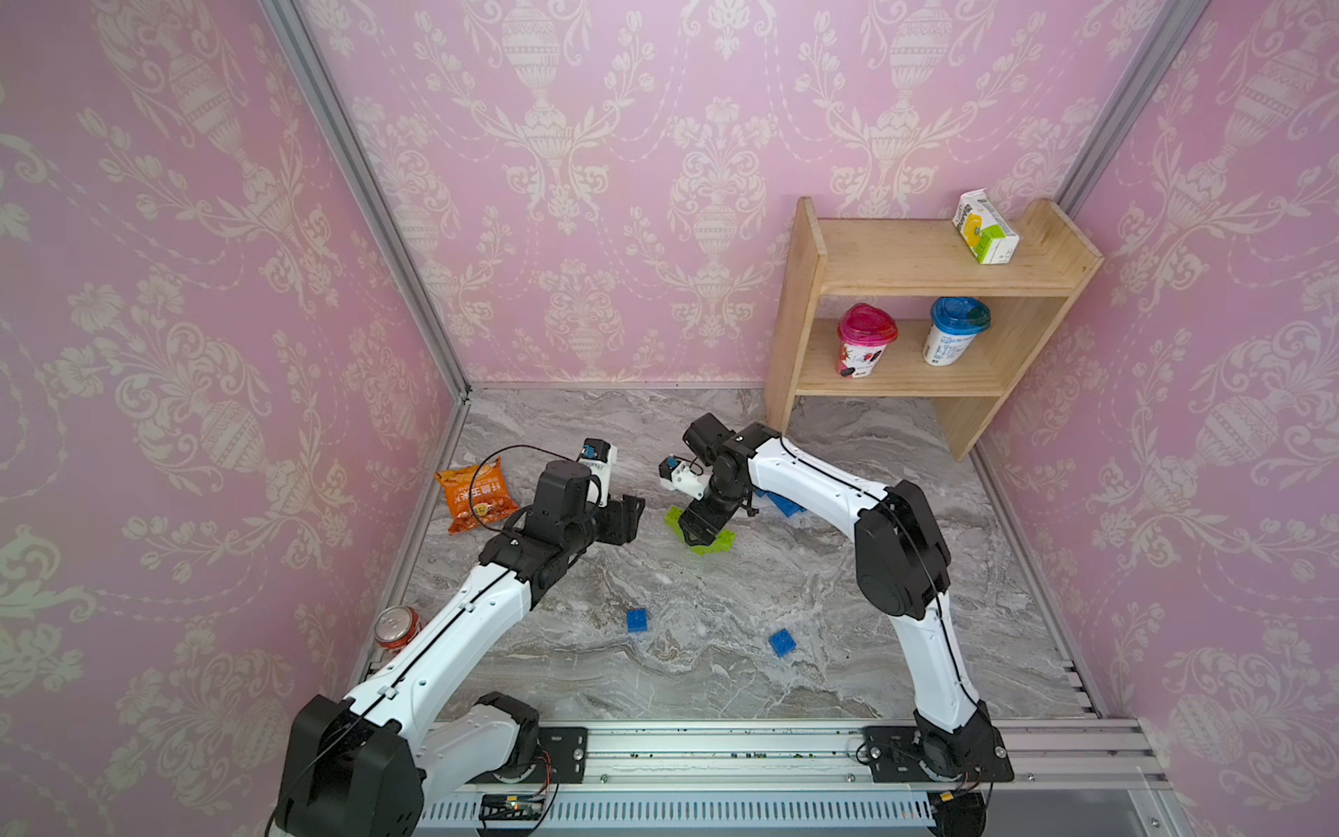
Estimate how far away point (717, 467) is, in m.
0.73
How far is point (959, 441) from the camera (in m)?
1.08
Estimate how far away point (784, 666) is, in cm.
83.6
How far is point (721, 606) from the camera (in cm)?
89.8
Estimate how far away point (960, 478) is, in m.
1.07
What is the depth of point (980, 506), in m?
1.02
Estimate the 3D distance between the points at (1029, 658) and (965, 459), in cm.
39.7
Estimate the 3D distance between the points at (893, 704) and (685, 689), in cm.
32.2
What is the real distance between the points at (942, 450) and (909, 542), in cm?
60.7
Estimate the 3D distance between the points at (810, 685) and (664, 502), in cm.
41.1
